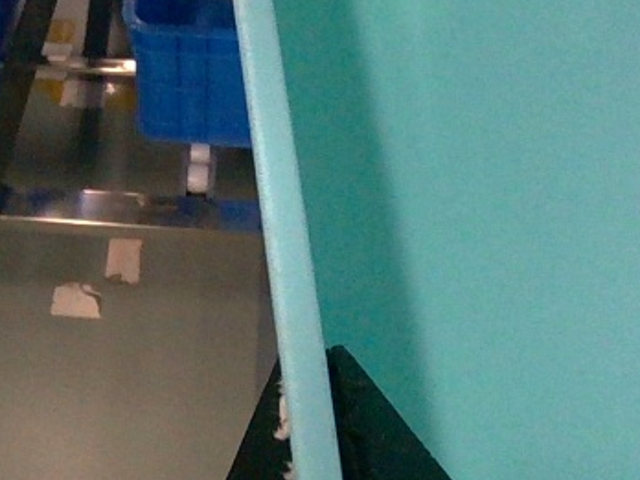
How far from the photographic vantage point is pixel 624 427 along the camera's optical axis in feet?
0.561

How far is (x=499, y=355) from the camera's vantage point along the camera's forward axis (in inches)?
6.69

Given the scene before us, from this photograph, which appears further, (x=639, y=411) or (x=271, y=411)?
(x=639, y=411)

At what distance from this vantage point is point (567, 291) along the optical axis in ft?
0.574

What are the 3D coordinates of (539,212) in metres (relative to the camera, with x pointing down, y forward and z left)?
(-0.007, 0.178, -0.050)

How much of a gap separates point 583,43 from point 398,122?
51mm

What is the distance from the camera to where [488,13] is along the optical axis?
186 mm

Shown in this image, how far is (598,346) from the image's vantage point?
173mm

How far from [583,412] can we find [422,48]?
0.091 meters

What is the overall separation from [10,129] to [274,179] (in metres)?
0.809

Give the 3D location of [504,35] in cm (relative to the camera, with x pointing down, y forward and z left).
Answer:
(-5.0, 18.5, -4.5)

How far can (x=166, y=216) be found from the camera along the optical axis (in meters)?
0.749

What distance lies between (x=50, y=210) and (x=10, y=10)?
25.3 centimetres

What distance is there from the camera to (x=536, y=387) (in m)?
0.170

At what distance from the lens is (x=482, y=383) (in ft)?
0.553

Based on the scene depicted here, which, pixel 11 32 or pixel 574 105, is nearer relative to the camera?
pixel 574 105

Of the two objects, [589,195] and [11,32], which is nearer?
[589,195]

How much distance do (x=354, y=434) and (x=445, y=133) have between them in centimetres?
11.4

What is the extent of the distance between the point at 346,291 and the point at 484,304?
0.031m

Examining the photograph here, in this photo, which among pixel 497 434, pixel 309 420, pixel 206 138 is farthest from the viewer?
pixel 206 138

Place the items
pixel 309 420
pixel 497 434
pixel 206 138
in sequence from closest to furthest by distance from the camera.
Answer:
pixel 309 420 → pixel 497 434 → pixel 206 138

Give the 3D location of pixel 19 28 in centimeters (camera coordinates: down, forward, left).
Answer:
(-24.8, 82.6, 35.1)

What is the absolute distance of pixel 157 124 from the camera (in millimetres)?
749
